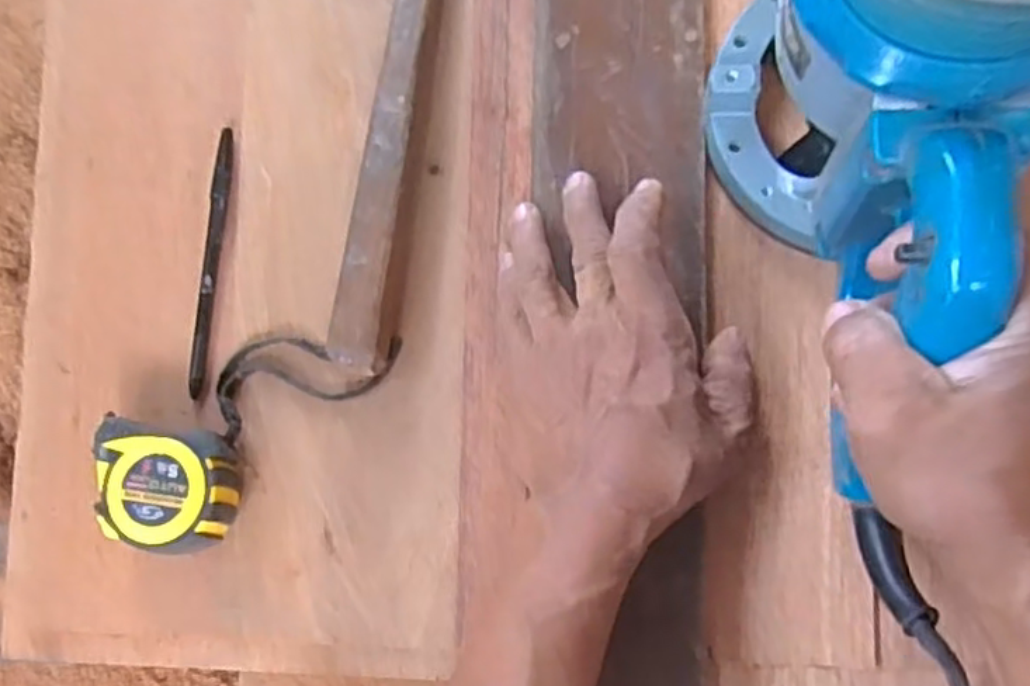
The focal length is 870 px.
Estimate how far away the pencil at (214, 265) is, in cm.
48.6
